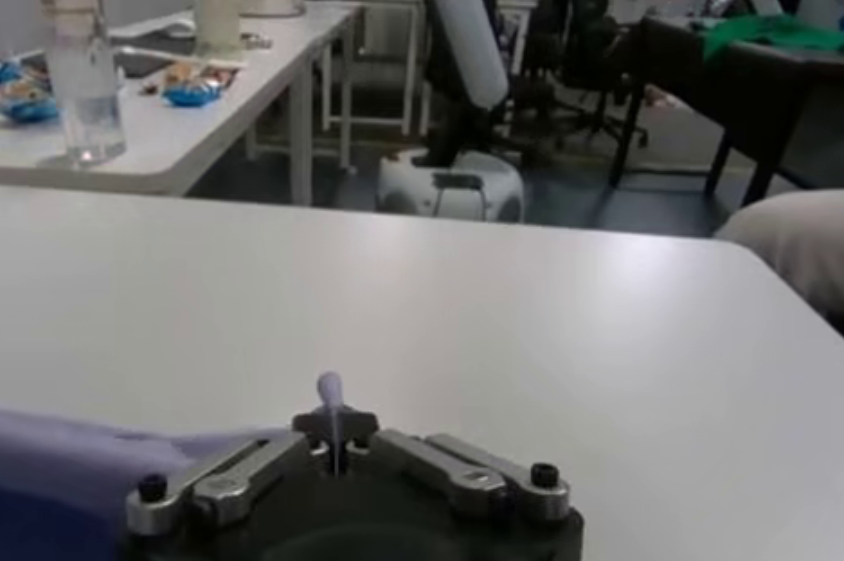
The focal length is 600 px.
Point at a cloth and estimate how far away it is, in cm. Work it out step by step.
Pixel: (778, 31)
Edge pixels: (705, 38), (836, 32)
Size in pixels = √((836 - 705)² + (38 - 32)²) = 131 px
Physical size ≈ 45.4 cm
Depth = focal length × physical size / size in pixels = 600 × 45.4 / 131 = 207.9 cm
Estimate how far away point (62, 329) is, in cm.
40.8
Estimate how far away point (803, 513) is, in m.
0.289
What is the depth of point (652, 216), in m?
2.731
